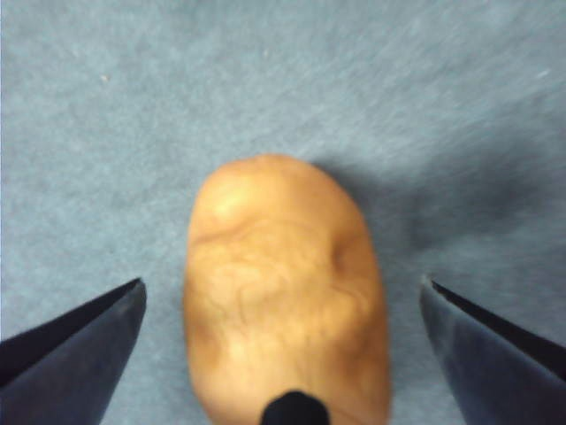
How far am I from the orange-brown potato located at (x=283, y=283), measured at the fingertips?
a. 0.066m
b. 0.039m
b.
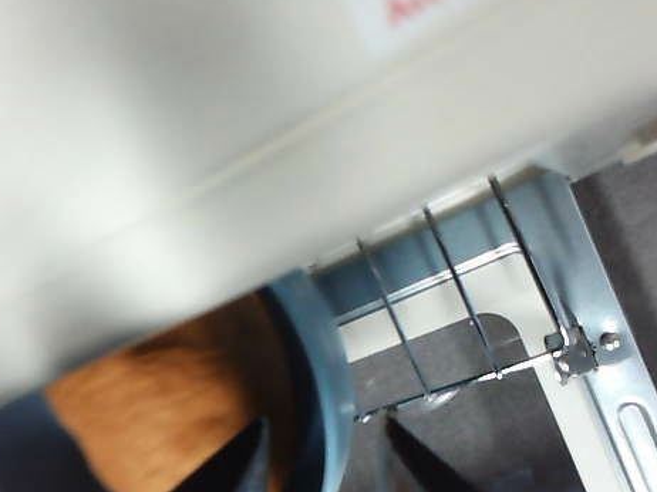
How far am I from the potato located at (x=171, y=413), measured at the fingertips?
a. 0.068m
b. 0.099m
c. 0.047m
c.
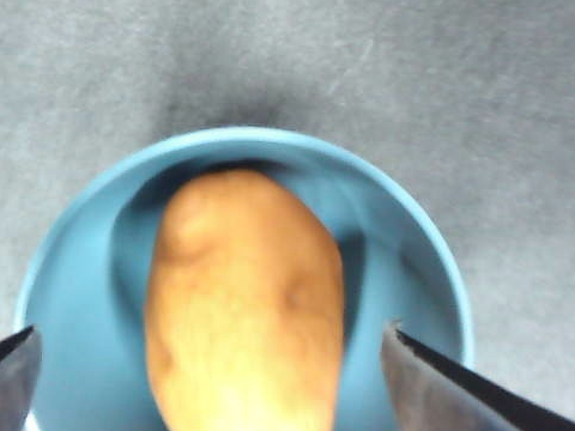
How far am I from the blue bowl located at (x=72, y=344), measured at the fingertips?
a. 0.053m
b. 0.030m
a.
